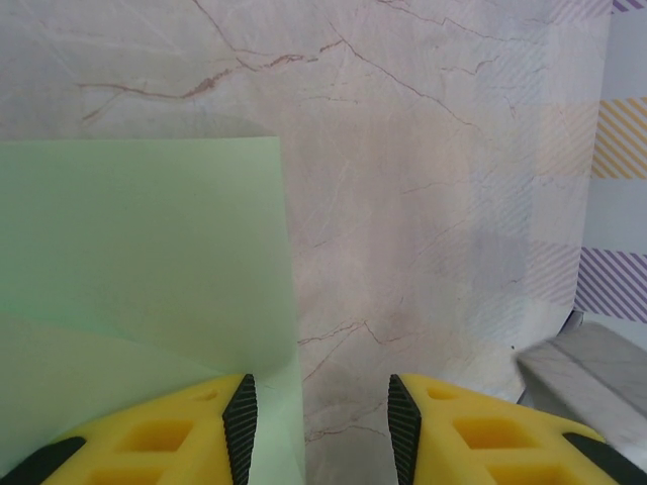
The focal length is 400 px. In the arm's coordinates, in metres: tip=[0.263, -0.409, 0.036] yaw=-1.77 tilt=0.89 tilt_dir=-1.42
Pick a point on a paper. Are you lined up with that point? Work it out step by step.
Paper: pixel (142, 253)
Going straight down, the gripper lands at: (269, 370)
Error right in the picture ≈ -0.031 m
Error up in the picture ≈ 0.037 m
Picture right, in the arm's axes = (cos(yaw), sin(yaw)) = (cos(-1.77), sin(-1.77)) = (-0.198, -0.980)
Picture up, in the arm's axes = (-sin(yaw), cos(yaw)) = (0.980, -0.198)
Move = error right * picture right + error up * picture up = -0.031 * (-0.198, -0.980) + 0.037 * (0.980, -0.198) = (0.042, 0.023) m
Target = tip + move = (0.263, -0.409) + (0.042, 0.023) = (0.305, -0.386) m
Distance to move = sqrt(0.042^2 + 0.023^2) = 0.048 m
Lined up (within 0.02 m)? 0.048 >= 0.02, so no
